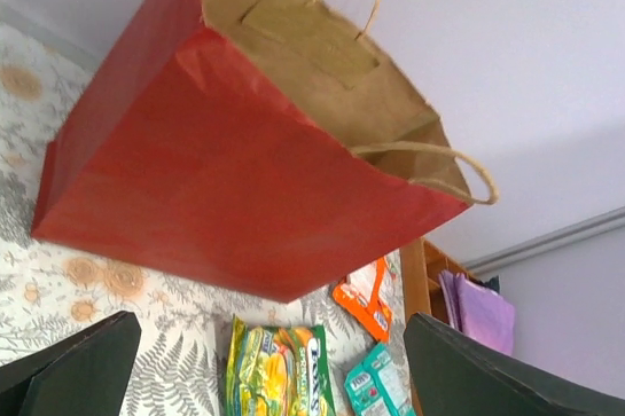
- What's the fingertip-to-target distance if the target is the red paper bag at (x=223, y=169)? (in centimeters)
- 19 cm
- how far ahead of the gripper tips is the yellow-green packet along its axis
(in centimeters)
- 14 cm
